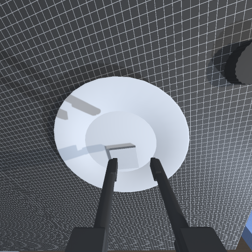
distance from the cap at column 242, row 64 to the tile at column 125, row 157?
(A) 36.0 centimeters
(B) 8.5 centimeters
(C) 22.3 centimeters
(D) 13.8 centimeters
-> (C)
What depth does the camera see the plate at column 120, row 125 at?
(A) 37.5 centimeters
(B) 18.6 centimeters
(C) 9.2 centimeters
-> (B)
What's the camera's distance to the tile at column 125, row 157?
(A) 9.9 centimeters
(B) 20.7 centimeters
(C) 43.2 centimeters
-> (B)
